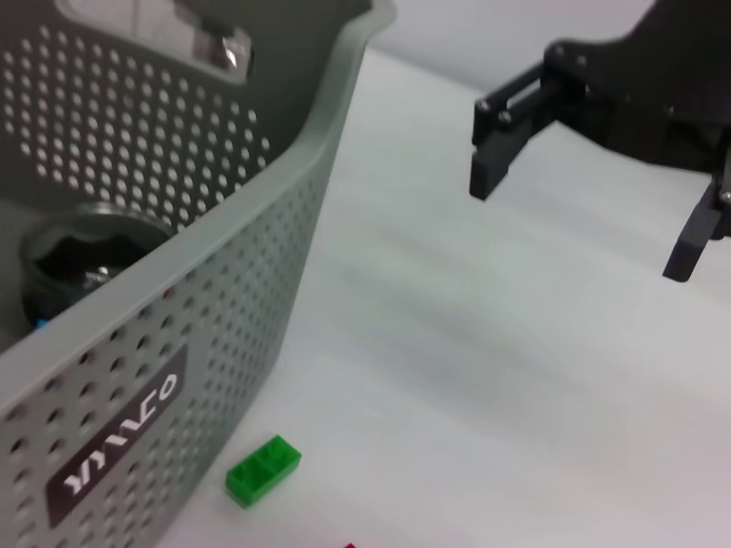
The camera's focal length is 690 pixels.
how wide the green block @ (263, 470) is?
~1.8 cm.
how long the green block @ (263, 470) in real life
~3.5 cm.
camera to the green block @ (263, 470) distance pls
~30.5 cm.
